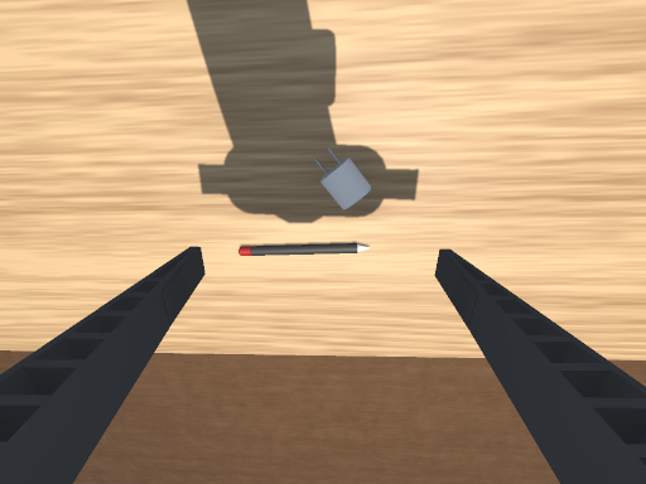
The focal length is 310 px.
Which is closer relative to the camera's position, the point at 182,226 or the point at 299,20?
the point at 299,20

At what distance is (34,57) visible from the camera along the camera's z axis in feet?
0.773

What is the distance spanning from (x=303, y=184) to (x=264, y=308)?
5.12 inches

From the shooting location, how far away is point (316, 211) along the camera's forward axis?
0.876 ft

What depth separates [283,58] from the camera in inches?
8.90

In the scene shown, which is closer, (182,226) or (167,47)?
(167,47)

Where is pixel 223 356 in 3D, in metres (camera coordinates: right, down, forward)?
(-0.360, 0.415, 1.128)

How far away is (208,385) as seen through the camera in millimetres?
1185

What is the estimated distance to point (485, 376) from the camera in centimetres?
109.1

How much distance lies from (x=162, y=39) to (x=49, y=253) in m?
0.228

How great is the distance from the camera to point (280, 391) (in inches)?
46.25

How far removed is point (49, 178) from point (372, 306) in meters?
0.311

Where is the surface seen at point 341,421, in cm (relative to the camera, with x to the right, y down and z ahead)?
(7.2, 70.4, 121.5)

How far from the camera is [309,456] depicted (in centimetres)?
130.1

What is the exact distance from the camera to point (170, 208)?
0.274 m

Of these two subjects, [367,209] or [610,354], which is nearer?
[367,209]

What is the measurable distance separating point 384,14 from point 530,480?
69.16 inches

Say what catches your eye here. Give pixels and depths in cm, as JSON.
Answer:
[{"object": "pen", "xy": [302, 250], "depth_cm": 27.2}, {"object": "charger", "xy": [345, 182], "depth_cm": 23.4}]
